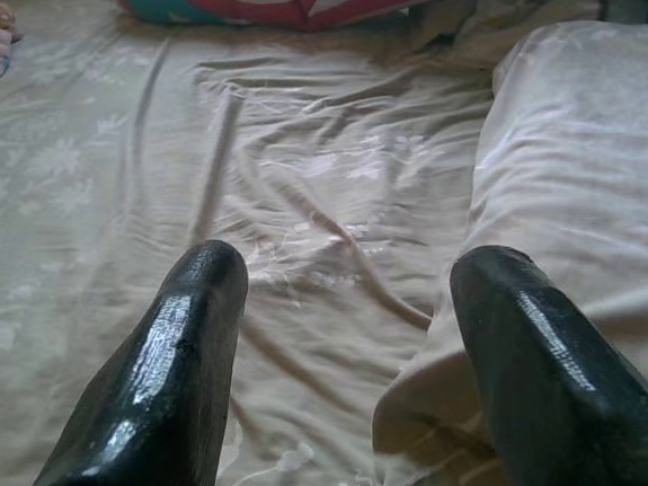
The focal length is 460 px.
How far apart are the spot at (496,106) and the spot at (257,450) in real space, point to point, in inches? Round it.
20 in

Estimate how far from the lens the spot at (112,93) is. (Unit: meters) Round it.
0.78 m

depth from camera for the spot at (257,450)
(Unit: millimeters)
357 mm

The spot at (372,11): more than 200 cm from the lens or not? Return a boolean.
False

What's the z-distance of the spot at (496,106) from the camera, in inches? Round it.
23 in

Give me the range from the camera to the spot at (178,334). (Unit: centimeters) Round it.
6 cm

